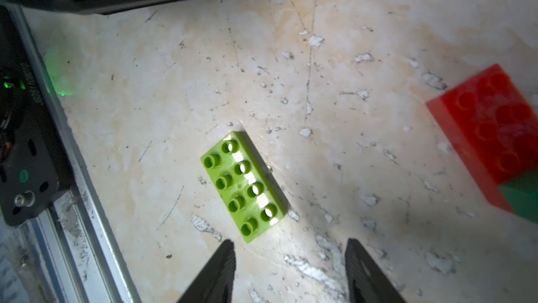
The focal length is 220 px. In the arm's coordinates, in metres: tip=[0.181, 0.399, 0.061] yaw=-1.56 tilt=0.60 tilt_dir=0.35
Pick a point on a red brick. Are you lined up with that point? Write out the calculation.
Red brick: pixel (496, 133)
Spot straight below the gripper: (301, 218)
Offset right in the image ≈ 0.099 m
Offset up in the image ≈ 0.049 m
Image right, in the arm's axes = (cos(yaw), sin(yaw)) = (cos(-1.56), sin(-1.56)) = (0.011, -1.000)
Image up, in the arm's axes = (-sin(yaw), cos(yaw)) = (1.000, 0.011)
Move = offset right × image right + offset up × image up = 0.099 × (0.011, -1.000) + 0.049 × (1.000, 0.011) = (0.050, -0.098) m
Target = tip + move = (0.181, 0.399) + (0.050, -0.098) = (0.231, 0.301) m
Length of the move = √(0.050² + (-0.098)²) = 0.110 m
Lined up (within 0.02 m)? 0.110 ≥ 0.02, so no
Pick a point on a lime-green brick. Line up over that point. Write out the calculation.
Lime-green brick: pixel (244, 187)
Spot straight below the gripper: (301, 218)
Offset right in the image ≈ -0.035 m
Offset up in the image ≈ 0.018 m
Image right, in the arm's axes = (cos(yaw), sin(yaw)) = (cos(-1.56), sin(-1.56)) = (0.011, -1.000)
Image up, in the arm's axes = (-sin(yaw), cos(yaw)) = (1.000, 0.011)
Move = offset right × image right + offset up × image up = -0.035 × (0.011, -1.000) + 0.018 × (1.000, 0.011) = (0.018, 0.035) m
Target = tip + move = (0.181, 0.399) + (0.018, 0.035) = (0.199, 0.434) m
Length of the move = √(0.018² + 0.035²) = 0.039 m
Lined up already (within 0.02 m)? 0.039 ≥ 0.02, so no
